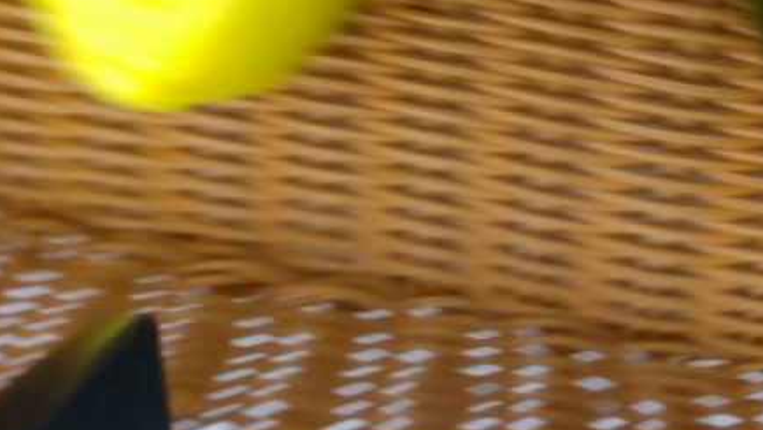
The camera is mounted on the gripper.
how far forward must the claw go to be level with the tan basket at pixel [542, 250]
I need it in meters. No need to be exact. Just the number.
0.10
